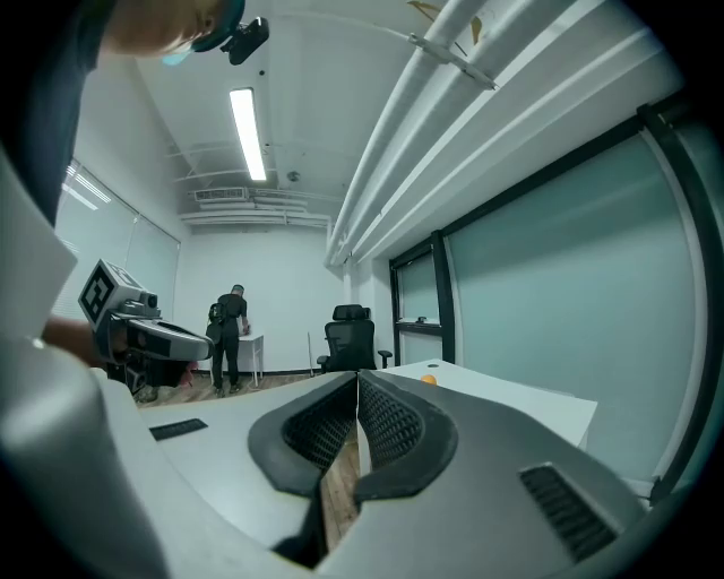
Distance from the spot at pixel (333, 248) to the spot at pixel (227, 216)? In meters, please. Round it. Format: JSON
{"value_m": 2.0}
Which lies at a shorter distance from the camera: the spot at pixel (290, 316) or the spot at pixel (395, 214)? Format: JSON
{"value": "spot at pixel (395, 214)"}
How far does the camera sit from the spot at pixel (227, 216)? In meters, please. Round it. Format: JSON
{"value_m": 2.4}
